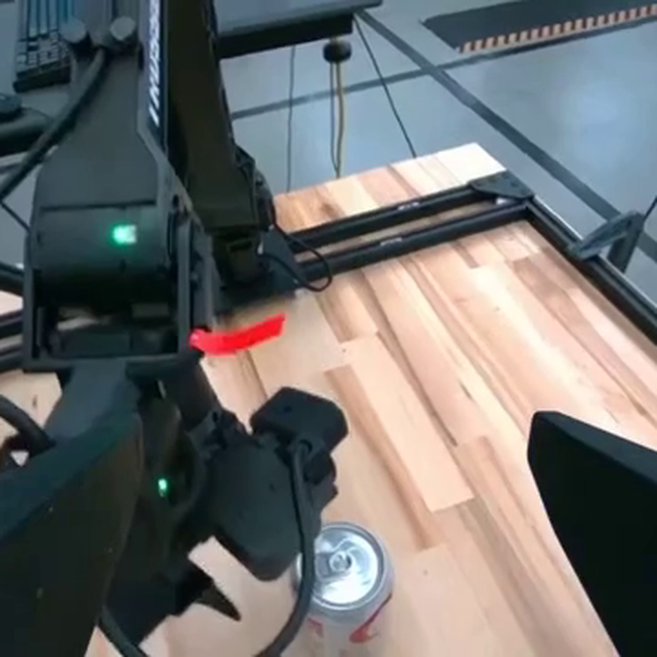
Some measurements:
Teleop check — nudging the hand 10 inches forward, would it still be short of the can?

no

